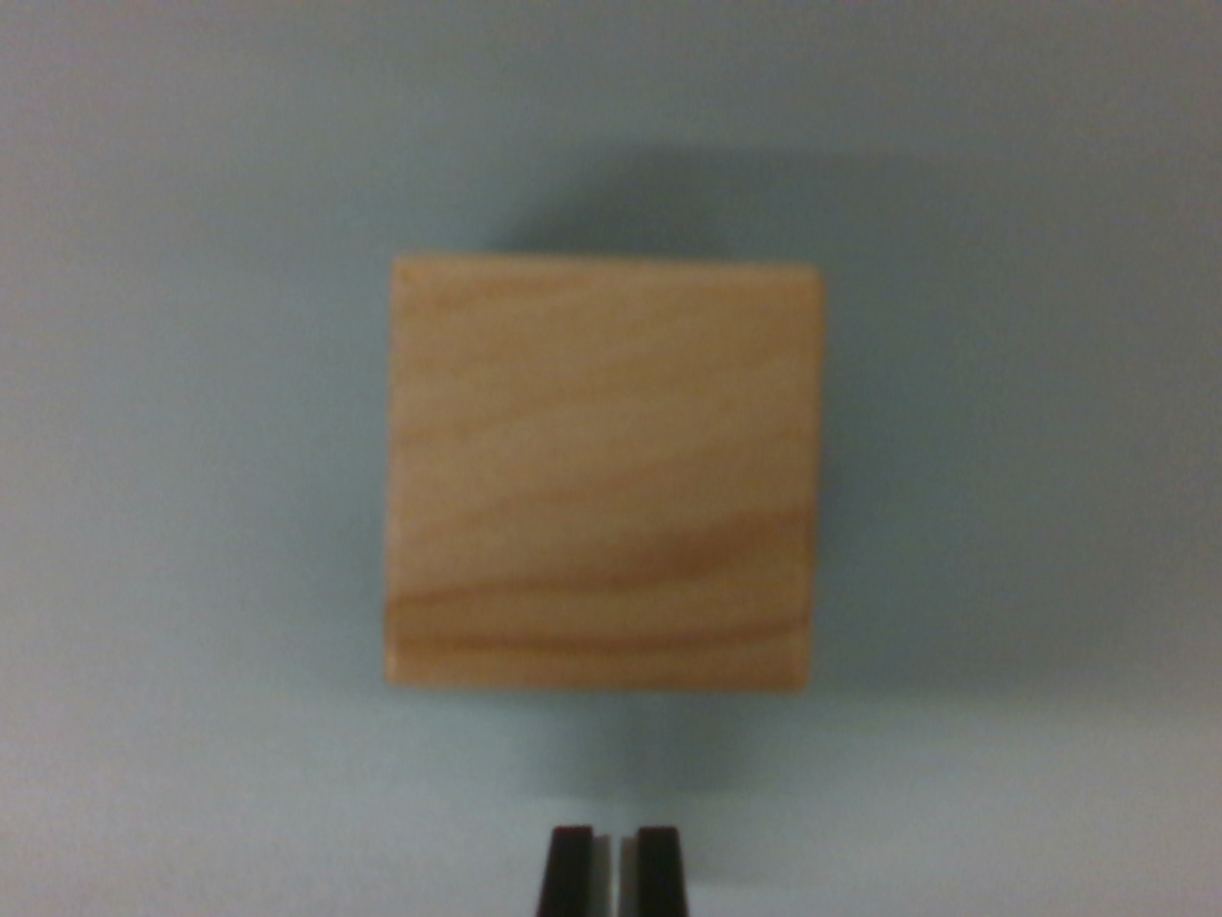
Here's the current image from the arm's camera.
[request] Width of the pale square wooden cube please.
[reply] around 4.4cm
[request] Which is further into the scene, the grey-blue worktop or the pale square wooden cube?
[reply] the grey-blue worktop
